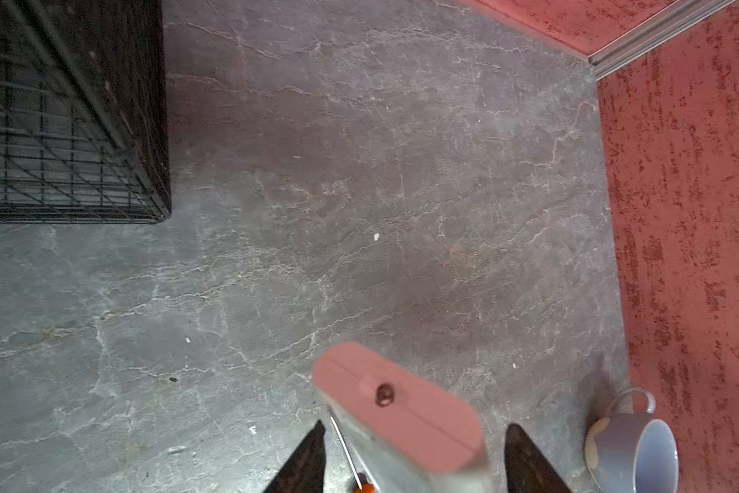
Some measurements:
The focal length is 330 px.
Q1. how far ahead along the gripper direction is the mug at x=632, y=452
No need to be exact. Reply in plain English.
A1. The forward offset of the mug at x=632, y=452 from the gripper's fingertips along the gripper's axis is 7 inches.

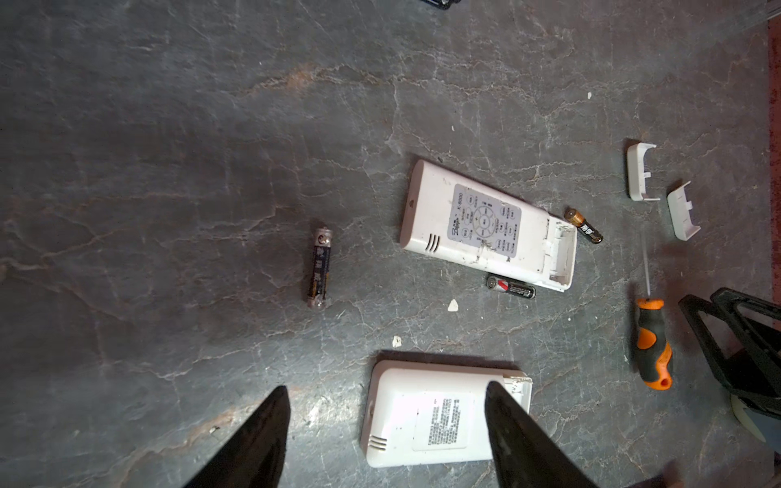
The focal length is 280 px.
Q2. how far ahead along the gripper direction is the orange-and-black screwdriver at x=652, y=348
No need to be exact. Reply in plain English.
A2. The forward offset of the orange-and-black screwdriver at x=652, y=348 from the gripper's fingertips along the gripper's axis is 5 inches.

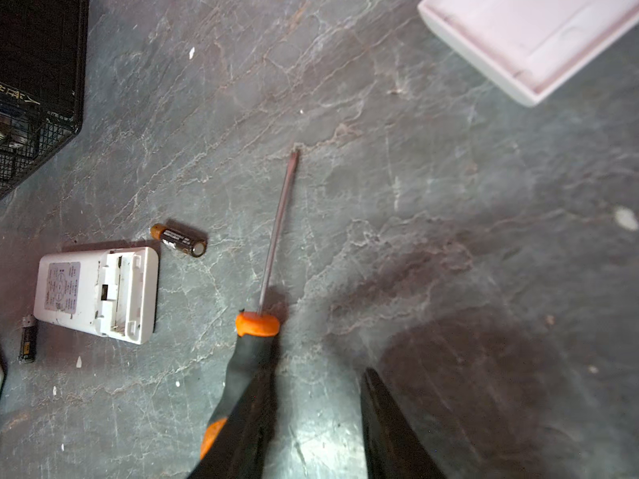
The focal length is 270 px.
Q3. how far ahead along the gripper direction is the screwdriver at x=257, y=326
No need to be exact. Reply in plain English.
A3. The forward offset of the screwdriver at x=257, y=326 from the gripper's fingertips along the gripper's axis is 1 inch.

